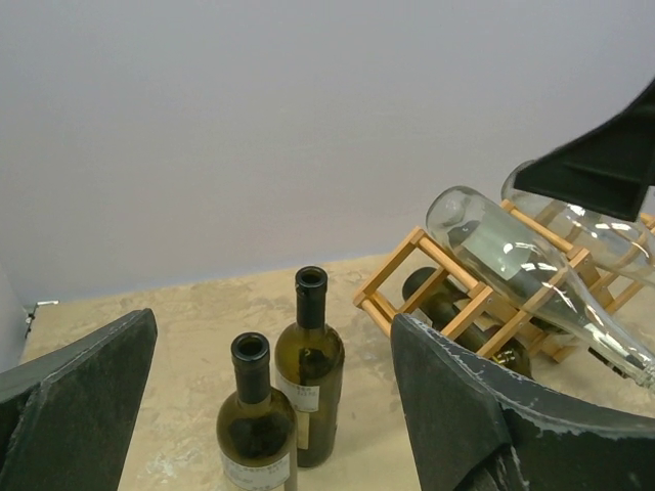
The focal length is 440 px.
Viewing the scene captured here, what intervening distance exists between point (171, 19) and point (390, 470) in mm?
649

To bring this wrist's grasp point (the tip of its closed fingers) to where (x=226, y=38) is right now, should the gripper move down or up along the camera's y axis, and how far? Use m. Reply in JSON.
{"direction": "up", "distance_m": 0.314}

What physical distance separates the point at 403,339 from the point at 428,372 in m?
0.02

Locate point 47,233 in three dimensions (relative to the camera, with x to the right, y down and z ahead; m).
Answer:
(-0.462, -0.020, 0.691)

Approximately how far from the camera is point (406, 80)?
28.26 inches

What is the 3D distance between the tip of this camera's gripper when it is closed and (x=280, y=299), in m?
0.65

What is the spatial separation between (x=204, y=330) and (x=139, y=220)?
0.708 feet

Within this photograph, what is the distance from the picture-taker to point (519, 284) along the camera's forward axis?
49.9cm

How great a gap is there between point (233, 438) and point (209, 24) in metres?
0.52

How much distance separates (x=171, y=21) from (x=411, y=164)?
18.09 inches

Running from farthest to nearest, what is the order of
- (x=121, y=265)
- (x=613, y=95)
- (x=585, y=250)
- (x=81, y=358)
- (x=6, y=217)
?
(x=613, y=95) → (x=121, y=265) → (x=6, y=217) → (x=585, y=250) → (x=81, y=358)

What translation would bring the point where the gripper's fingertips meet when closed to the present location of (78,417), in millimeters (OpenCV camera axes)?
(-35, 12, -57)

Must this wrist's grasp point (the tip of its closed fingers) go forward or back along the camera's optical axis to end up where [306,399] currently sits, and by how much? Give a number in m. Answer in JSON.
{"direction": "forward", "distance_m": 0.307}

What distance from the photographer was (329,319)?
2.472ft

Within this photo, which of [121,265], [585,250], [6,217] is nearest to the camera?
[585,250]

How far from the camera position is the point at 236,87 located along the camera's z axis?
0.65 meters

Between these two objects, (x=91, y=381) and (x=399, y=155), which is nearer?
(x=91, y=381)

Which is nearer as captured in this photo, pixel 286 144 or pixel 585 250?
pixel 585 250

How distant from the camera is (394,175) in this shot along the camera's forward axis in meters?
0.82

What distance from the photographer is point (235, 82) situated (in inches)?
25.31

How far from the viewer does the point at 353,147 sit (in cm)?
76.0

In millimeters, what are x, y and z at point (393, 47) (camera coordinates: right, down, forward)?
(99, -302, 681)

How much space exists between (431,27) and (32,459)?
2.429 ft

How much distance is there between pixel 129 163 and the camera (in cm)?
66.4

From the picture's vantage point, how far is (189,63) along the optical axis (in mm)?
609

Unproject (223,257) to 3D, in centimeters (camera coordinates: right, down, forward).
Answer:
(-19.6, 2.2, 81.5)
